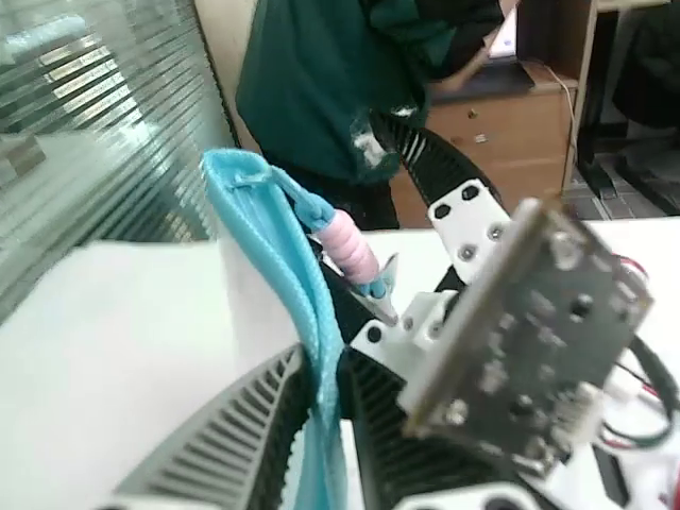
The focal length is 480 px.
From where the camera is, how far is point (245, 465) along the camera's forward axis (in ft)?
0.291

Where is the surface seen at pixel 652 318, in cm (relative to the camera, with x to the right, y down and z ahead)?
(27.2, 5.4, 42.0)

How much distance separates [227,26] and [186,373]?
40.24 inches

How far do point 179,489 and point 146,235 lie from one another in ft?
2.979

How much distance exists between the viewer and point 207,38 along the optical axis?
1100mm

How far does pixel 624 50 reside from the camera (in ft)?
5.930

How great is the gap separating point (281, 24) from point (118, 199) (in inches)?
16.15

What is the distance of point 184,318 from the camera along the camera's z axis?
1.713 ft

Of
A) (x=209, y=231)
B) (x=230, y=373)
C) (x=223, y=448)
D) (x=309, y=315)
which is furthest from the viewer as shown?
(x=209, y=231)

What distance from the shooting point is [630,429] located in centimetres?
34.4

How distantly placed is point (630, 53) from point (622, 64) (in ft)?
0.191

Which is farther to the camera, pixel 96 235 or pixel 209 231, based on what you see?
pixel 209 231

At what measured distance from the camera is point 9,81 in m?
0.639

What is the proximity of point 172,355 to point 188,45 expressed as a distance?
0.803m

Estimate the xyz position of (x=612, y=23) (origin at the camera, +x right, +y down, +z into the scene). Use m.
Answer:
(0.991, -0.849, 1.750)

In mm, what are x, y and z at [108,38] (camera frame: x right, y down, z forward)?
(-400, -376, 830)

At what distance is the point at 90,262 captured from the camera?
2.102 feet

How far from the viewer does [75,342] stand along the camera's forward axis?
519 millimetres

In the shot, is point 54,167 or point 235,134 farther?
point 235,134

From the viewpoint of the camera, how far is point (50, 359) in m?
0.504

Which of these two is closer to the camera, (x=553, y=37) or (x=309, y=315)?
(x=309, y=315)

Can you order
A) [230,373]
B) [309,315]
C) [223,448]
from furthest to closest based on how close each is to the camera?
[230,373] → [309,315] → [223,448]

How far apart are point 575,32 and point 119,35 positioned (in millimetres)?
971
